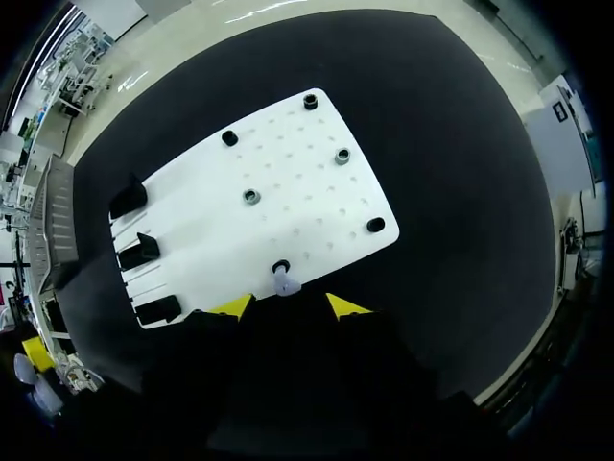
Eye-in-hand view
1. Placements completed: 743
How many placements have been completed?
743 placements
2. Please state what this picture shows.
The picture shows a wide-angle view of a white dimpled board holding small dark and grey pieces on a black surface, with a gripper at the lower edge.
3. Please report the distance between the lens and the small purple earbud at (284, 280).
Approx. 13.2 cm
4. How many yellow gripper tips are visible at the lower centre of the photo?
There are two yellow gripper tips.
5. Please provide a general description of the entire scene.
A white board with rows of small dimples and several dark or grey cylindrical pieces lies on a black surface, with black blocks along one end. A small pale purple object rests near the board's edge, close to two yellow gripper tips. Pale flooring and cluttered equipment are visible around the edges of the wide-angle view.
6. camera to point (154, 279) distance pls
Approx. 17.1 cm
